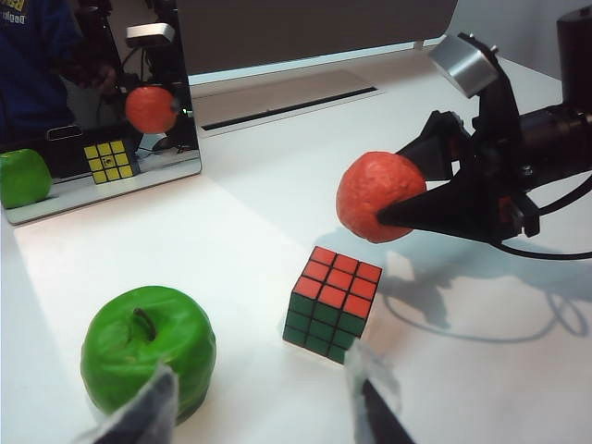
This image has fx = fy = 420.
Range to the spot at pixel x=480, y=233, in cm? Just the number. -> 29.9
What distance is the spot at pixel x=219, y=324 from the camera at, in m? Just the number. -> 0.338
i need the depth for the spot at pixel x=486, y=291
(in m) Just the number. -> 0.413
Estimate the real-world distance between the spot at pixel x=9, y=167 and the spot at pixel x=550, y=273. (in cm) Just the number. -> 53.6
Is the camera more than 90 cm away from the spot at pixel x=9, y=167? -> No
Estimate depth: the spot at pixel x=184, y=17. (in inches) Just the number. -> 23.8
